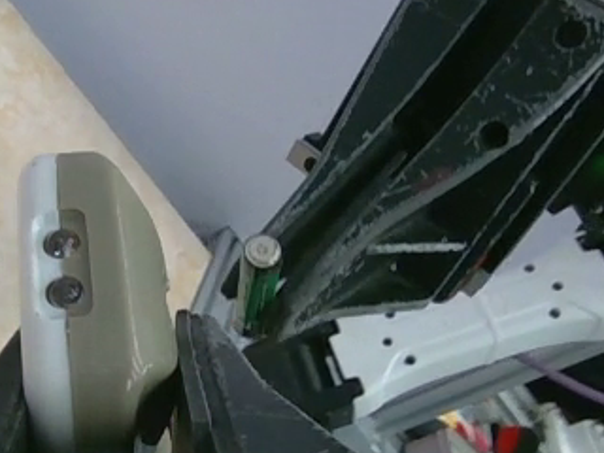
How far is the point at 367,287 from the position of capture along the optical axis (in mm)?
257

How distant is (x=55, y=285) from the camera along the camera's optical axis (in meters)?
0.106

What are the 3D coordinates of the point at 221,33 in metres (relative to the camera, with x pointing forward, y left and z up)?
(0.819, 0.082, 0.194)

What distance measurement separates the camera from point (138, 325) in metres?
0.107

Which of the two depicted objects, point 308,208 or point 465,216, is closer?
point 308,208

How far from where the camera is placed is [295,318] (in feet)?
0.726

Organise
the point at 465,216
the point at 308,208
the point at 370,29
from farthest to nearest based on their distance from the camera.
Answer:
the point at 370,29 > the point at 465,216 > the point at 308,208

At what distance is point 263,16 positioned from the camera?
2.653ft

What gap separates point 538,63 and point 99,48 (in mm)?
674

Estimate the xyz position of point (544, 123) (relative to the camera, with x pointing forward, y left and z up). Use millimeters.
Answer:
(250, -66, 29)

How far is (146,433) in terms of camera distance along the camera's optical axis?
11.0 centimetres

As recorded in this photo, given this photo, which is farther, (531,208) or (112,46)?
(112,46)

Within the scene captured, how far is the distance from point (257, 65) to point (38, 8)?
9.36 inches

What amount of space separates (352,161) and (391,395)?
0.376 metres

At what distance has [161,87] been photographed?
851mm

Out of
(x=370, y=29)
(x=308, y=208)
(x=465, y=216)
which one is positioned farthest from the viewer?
(x=370, y=29)

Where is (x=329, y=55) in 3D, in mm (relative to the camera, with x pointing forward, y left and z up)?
(822, -23, 167)

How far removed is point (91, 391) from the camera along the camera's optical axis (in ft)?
0.332

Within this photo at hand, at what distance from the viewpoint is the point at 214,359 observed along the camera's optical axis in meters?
0.130

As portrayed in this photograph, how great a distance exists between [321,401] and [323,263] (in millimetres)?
366

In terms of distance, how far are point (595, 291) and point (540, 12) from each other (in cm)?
39.1

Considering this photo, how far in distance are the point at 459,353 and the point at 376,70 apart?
37.1cm
